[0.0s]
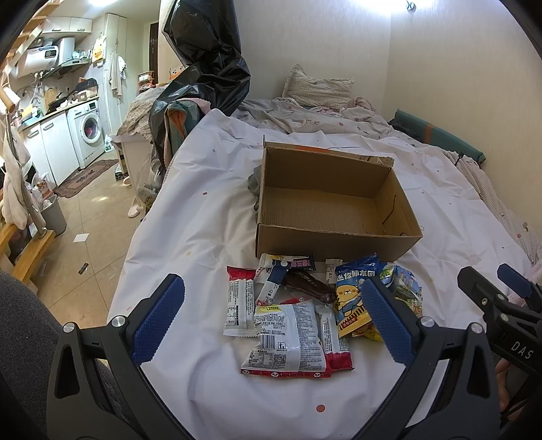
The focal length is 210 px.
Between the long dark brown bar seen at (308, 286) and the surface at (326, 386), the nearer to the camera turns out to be the surface at (326, 386).
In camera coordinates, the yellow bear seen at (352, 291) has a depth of 25.6 cm.
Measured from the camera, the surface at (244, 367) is 19.5 cm away.
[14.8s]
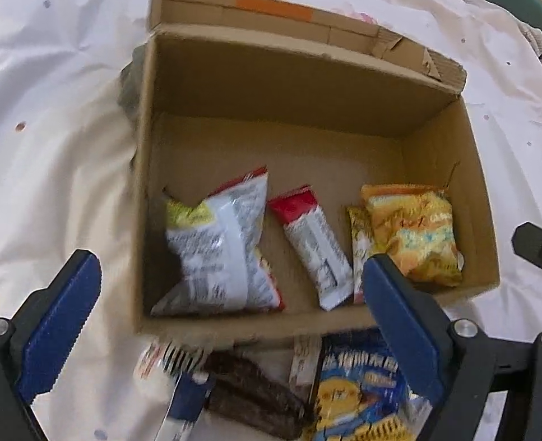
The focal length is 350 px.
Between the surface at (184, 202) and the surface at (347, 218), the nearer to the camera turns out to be the surface at (184, 202).
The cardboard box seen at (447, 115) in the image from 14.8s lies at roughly 29.8 cm from the camera.
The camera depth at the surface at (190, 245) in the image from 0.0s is 35.3 cm.
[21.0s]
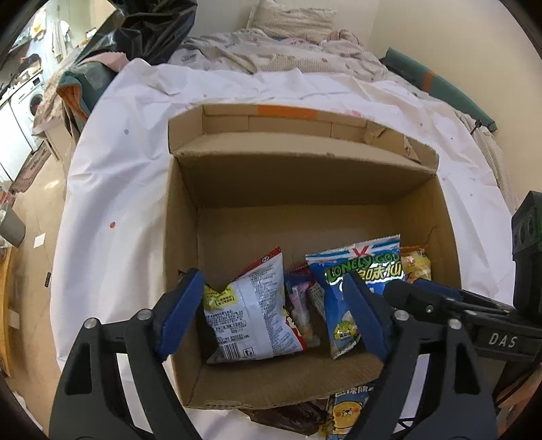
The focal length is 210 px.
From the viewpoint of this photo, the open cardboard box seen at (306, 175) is 18.5 cm away.
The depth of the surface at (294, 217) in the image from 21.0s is 24.7 cm.
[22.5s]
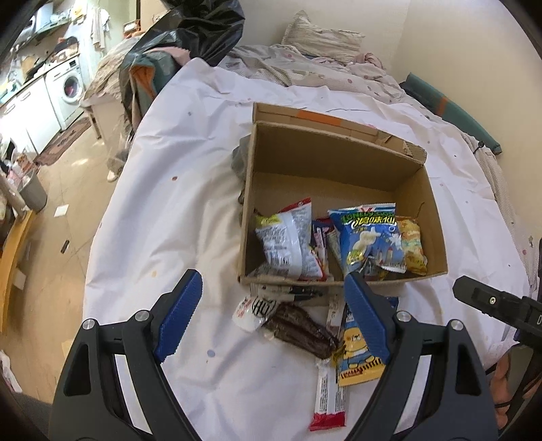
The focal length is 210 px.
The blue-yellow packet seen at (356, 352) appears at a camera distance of 18.3 cm.
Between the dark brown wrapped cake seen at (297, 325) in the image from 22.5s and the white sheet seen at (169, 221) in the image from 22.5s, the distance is 23.4 cm.
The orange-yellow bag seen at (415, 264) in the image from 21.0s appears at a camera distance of 19.1 cm.
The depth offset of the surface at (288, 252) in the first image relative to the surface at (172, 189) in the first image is -9.6 cm.
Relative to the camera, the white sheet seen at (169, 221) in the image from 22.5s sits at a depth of 29.1 cm.
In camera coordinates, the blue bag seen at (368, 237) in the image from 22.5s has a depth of 23.6 cm.
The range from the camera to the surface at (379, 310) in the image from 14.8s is 10.4 cm.
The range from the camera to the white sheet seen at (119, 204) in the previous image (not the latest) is 24.5 cm.
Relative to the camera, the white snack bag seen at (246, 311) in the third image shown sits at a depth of 15.8 cm.
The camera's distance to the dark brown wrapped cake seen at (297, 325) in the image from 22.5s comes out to 22.3 cm.
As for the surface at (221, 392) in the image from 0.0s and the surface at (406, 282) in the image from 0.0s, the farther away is the surface at (406, 282) in the image from 0.0s.
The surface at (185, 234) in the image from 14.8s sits 21.7 cm from the camera.
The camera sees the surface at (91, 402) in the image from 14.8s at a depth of 19.8 cm.
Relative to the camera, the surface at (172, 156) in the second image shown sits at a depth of 27.8 cm.
